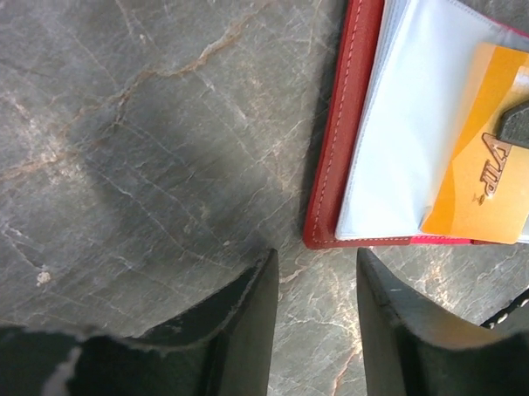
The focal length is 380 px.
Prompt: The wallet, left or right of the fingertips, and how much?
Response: Estimate: 1.6 centimetres right.

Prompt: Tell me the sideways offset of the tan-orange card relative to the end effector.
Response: Probably 8.3 centimetres right.

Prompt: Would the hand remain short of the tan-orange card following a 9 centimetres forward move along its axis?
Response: no

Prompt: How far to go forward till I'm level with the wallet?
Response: 5.1 centimetres forward.

